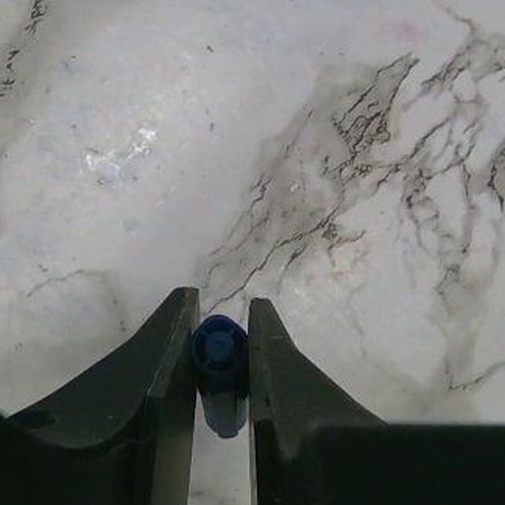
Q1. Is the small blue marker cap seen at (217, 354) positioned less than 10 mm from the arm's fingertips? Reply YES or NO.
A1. NO.

